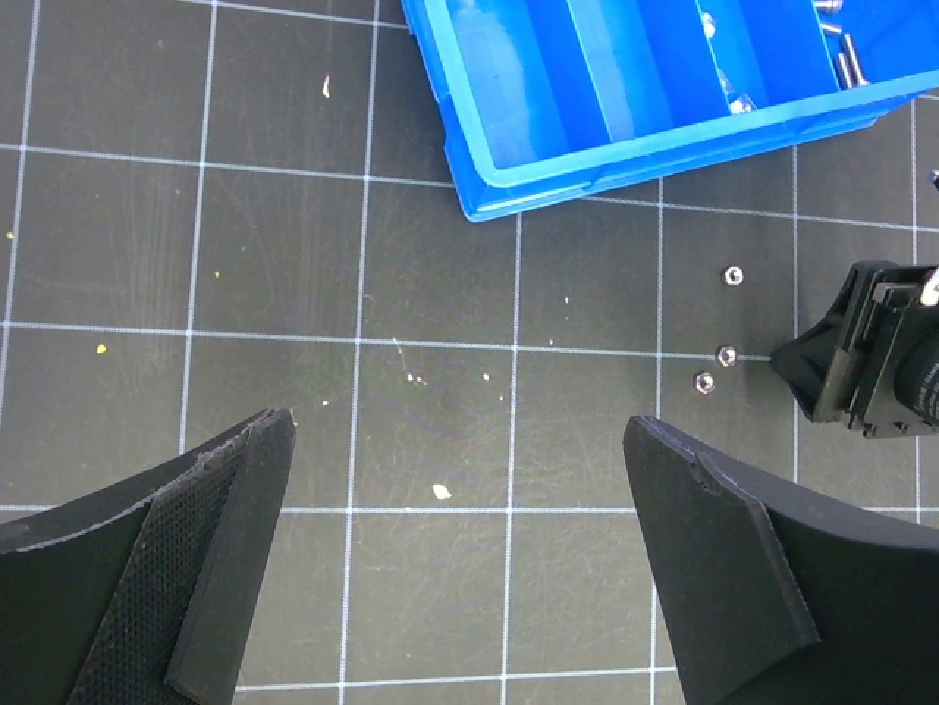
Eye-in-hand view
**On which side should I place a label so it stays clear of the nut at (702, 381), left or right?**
Left.

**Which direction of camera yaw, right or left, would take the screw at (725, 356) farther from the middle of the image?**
Left.

